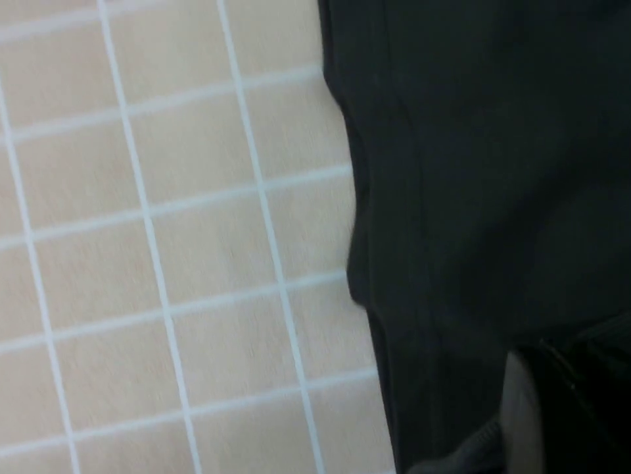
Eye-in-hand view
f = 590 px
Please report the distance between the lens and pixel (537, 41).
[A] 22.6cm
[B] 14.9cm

[A]

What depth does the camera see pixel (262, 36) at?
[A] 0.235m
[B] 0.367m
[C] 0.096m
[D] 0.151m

[A]

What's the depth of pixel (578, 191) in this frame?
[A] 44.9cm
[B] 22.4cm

[B]

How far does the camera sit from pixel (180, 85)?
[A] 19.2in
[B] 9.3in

[B]

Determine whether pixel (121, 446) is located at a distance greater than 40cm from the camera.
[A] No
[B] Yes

[A]

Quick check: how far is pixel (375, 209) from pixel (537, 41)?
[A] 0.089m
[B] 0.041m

[A]

